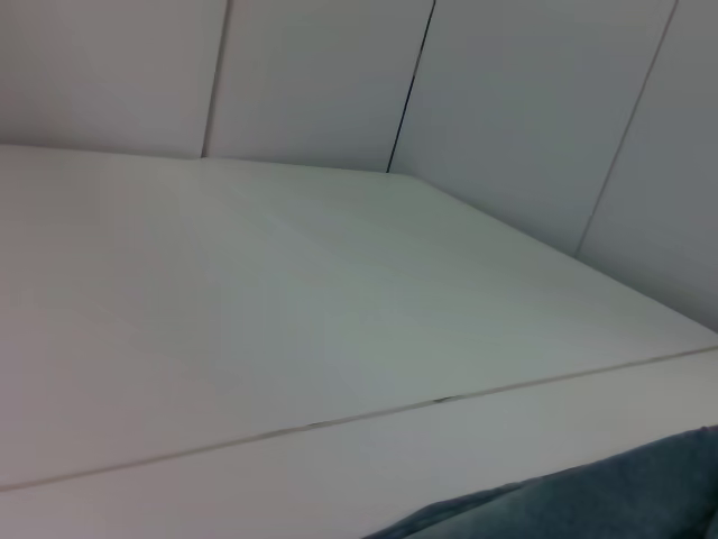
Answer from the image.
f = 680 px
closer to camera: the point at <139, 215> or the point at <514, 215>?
point at <139, 215>
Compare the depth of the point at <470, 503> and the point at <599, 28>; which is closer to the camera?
point at <470, 503>
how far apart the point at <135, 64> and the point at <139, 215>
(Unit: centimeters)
24.7
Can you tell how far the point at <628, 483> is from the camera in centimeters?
40.1
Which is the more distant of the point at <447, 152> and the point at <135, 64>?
point at <447, 152>
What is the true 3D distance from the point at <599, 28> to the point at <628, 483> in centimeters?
67.3
